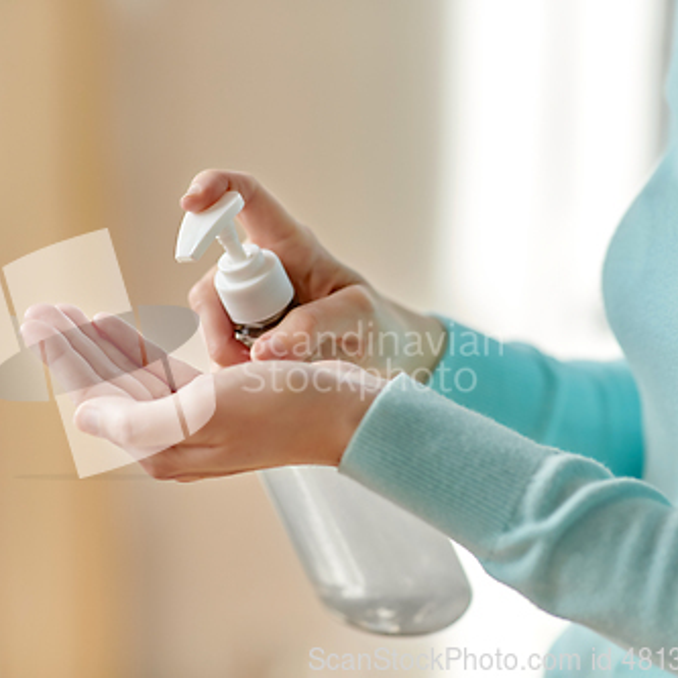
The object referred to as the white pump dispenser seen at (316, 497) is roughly twenty-one centimetres long.
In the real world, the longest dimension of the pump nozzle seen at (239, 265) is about six centimetres.
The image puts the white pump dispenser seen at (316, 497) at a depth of sixty-three centimetres.
